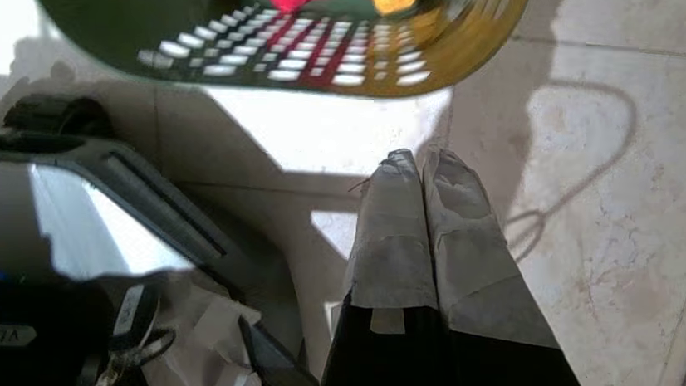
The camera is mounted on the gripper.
1. How far is the point at (666, 59) from me, looking through this camera?
[A] 0.560 m
[B] 0.378 m
[C] 0.831 m
[A] 0.560 m
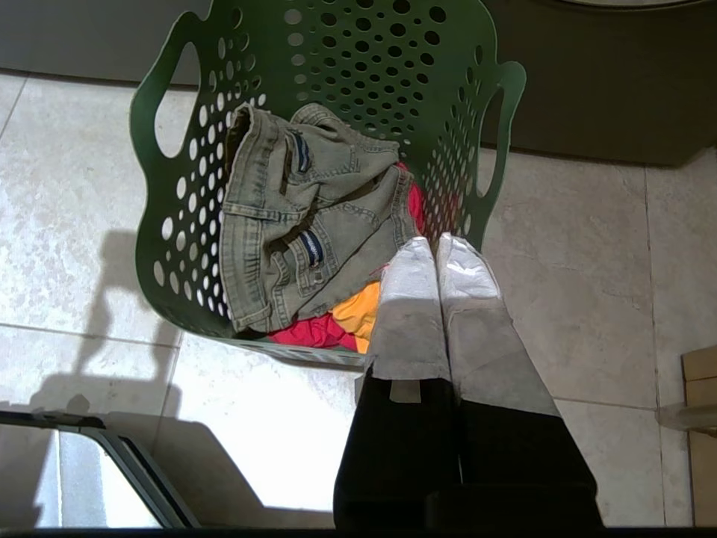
2. How far is the point at (1, 31) from me, looking through this camera?
[A] 1.025 m
[B] 0.692 m
[B] 0.692 m
